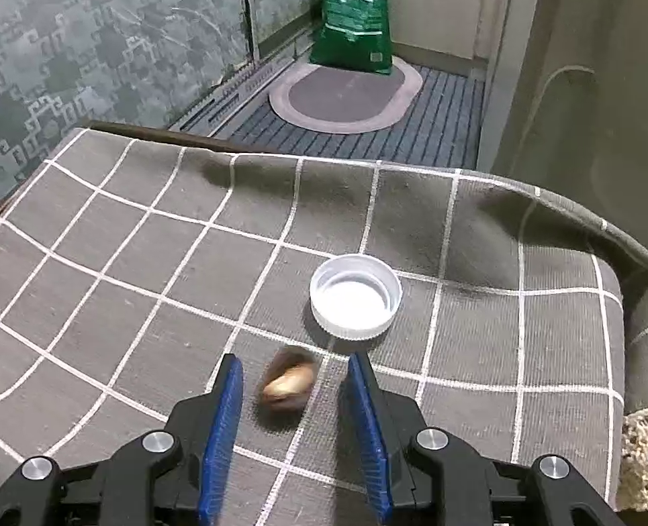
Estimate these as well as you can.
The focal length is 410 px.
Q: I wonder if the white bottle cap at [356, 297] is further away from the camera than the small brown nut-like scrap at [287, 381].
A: yep
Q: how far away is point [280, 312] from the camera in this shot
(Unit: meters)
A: About 0.145 m.
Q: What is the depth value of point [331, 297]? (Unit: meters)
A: Roughly 0.147 m from the viewpoint.
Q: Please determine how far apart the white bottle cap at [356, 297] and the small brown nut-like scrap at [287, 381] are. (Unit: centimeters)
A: roughly 4.4 cm
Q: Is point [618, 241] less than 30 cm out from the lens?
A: yep
